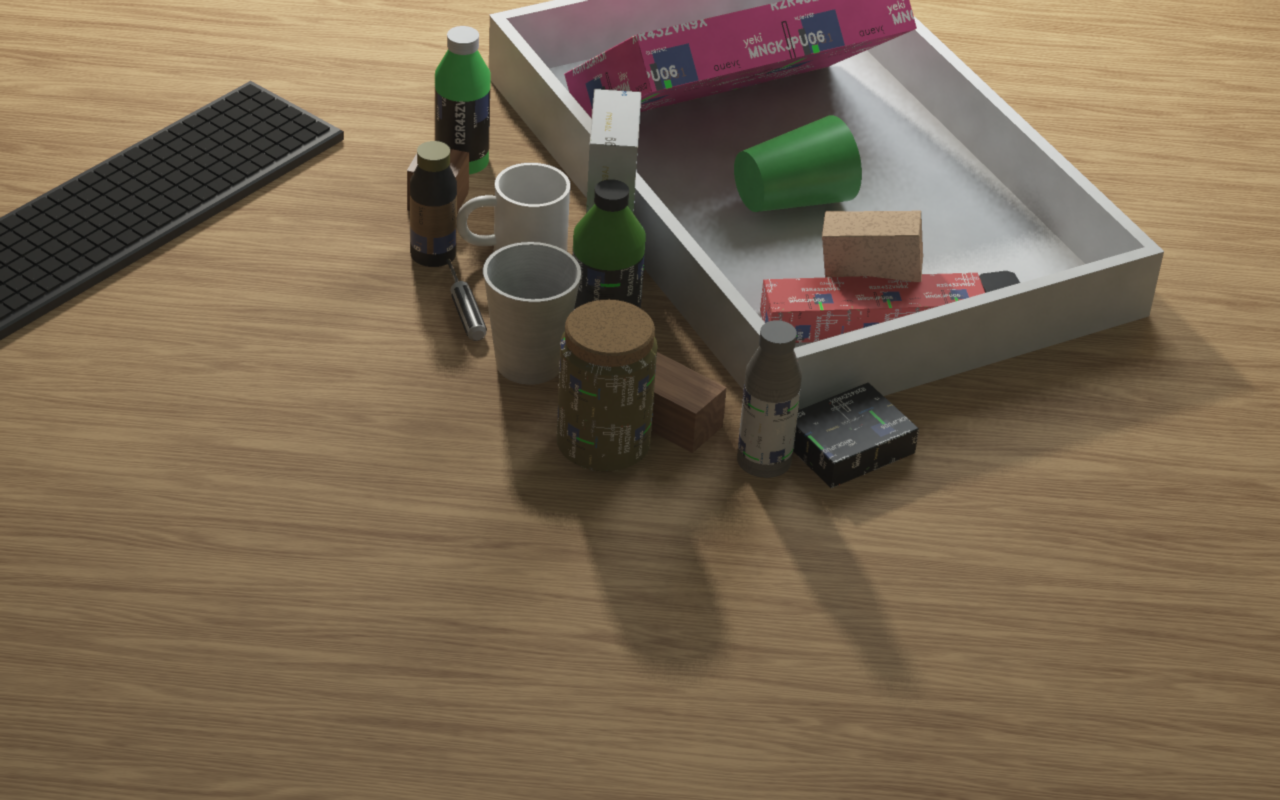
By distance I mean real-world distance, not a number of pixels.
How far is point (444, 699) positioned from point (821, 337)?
0.552m

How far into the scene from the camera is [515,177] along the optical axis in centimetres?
240.6

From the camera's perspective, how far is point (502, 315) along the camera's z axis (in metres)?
2.229

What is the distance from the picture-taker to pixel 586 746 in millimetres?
1958

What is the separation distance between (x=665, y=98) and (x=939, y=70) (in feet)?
0.949

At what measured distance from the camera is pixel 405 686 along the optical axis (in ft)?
6.547

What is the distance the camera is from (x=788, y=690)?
2.014 metres

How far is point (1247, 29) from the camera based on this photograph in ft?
9.196

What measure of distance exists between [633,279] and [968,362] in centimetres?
31.2

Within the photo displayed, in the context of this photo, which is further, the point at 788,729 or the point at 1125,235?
the point at 1125,235

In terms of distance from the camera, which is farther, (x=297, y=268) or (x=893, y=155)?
(x=893, y=155)

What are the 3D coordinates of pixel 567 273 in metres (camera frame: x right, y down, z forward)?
(-0.063, -0.111, 2.265)

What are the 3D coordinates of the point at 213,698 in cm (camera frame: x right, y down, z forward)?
(-32.5, 22.8, 197.5)

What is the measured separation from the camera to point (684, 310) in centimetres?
236.0

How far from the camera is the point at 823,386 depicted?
2249 millimetres

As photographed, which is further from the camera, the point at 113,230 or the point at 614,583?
the point at 113,230

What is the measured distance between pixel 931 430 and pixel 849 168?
1.043ft
